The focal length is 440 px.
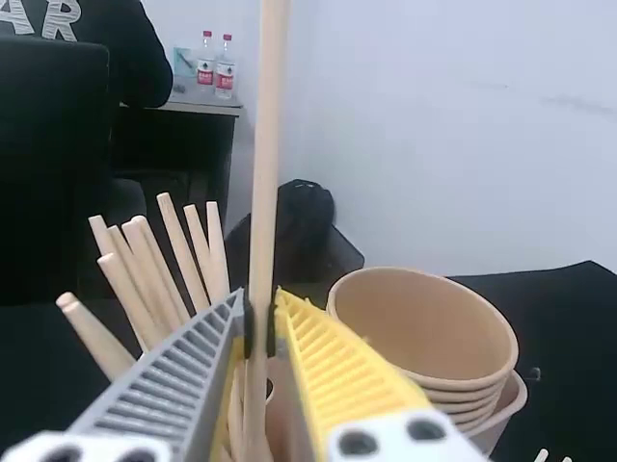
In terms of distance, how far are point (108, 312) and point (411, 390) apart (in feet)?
1.438

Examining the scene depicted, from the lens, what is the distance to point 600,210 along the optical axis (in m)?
0.592

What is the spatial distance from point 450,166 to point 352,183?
342 millimetres

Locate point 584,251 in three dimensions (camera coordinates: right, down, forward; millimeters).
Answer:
(400, 37, 614)

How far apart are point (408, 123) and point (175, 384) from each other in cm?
91.8

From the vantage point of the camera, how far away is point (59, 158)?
0.669 metres

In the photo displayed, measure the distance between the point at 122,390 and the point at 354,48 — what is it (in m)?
1.140

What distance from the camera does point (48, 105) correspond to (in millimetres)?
635

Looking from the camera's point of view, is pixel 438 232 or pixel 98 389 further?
pixel 438 232

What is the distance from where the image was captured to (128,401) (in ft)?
0.267

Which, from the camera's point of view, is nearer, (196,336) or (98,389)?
(196,336)

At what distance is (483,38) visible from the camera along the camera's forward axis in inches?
29.50

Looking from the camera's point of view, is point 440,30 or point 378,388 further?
point 440,30

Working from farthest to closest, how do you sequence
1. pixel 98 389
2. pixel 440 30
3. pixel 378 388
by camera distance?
pixel 440 30, pixel 98 389, pixel 378 388

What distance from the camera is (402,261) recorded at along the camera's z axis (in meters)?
0.971

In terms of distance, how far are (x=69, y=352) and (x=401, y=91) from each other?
807 millimetres

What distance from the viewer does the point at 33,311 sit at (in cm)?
43.1

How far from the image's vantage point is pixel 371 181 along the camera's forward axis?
1.062m

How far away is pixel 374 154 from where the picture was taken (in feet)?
3.440

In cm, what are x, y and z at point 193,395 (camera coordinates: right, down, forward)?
(-2.0, 3.3, 8.5)

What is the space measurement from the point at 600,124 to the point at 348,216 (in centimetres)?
65.0

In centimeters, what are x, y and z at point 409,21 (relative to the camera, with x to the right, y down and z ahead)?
(23.2, -42.4, 91.7)

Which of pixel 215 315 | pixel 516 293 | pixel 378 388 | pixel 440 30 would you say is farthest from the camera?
pixel 440 30
